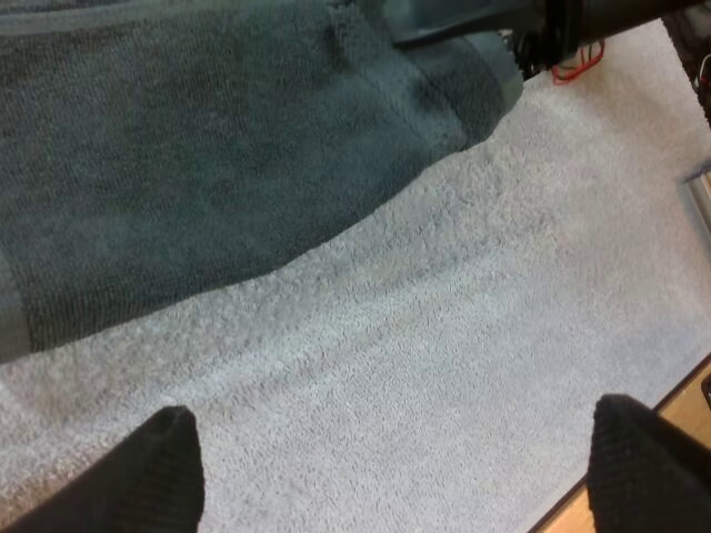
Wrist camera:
Kindly provide the distance between the point at (108, 129) and the point at (608, 317). Give it in inches.

12.7

The point at (221, 293) — depth? Give it in inches.

12.0

Find the distance between the point at (38, 253) and the camera. Give it in inches.

10.5

